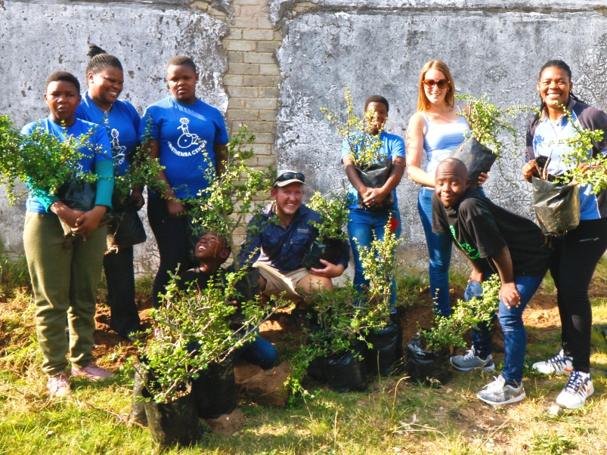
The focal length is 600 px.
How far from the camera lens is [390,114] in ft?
18.8

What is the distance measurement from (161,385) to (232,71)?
3293mm

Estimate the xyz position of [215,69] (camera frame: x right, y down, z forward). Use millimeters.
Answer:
(-808, -1460, 5513)

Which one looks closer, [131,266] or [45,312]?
[45,312]

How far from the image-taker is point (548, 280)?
5857mm

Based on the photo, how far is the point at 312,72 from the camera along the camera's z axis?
5597 mm

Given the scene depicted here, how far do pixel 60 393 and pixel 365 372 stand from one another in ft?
6.23

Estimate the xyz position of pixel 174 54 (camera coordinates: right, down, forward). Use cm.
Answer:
(-118, -159, 548)

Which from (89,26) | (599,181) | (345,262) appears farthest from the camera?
(89,26)

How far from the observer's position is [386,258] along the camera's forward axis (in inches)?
156

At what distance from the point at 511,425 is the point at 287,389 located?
134cm

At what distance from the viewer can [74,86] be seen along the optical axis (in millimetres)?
3635

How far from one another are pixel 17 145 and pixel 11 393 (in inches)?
60.9

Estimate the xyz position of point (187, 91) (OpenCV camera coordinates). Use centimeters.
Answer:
(-80, -94, 413)

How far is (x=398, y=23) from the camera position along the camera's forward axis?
560 centimetres

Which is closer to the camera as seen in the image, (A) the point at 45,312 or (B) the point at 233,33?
(A) the point at 45,312

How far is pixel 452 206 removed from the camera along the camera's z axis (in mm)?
3622

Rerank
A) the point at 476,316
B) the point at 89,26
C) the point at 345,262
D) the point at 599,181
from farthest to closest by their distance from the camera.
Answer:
1. the point at 89,26
2. the point at 345,262
3. the point at 476,316
4. the point at 599,181

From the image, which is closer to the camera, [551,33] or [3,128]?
[3,128]

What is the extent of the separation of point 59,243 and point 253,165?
2.42 m

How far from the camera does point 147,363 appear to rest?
3288 mm

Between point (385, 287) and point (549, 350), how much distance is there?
60.4 inches

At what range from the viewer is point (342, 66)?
221 inches
